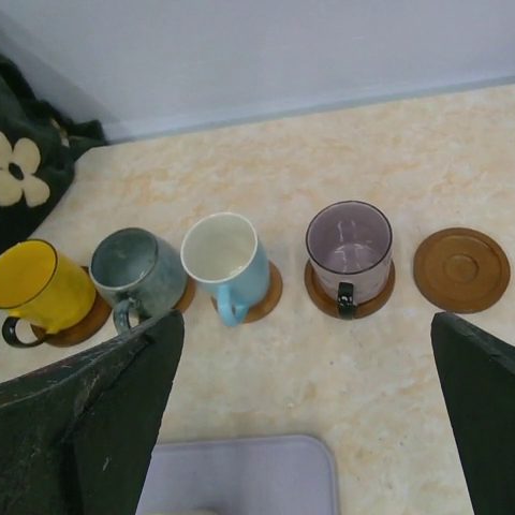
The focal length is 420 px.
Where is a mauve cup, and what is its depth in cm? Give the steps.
Location: (350, 233)
Opposite edges: (330, 205), (376, 295)
Size in the image = sqrt((376 - 330)^2 + (295 - 205)^2) = 101 px
Physical size ≈ 11.1 cm
Distance from the camera = focal length * physical size / size in the image = 420 * 11.1 / 101 = 46.2 cm
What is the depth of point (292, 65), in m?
0.63
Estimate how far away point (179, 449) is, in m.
0.44
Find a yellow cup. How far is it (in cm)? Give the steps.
Location: (32, 281)
Opposite edges: (13, 247), (59, 331)
Size in the image = sqrt((59 - 13)^2 + (331 - 247)^2) = 96 px
Physical size ≈ 11.1 cm
Distance from the camera = focal length * physical size / size in the image = 420 * 11.1 / 96 = 48.6 cm
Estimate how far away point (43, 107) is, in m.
0.64
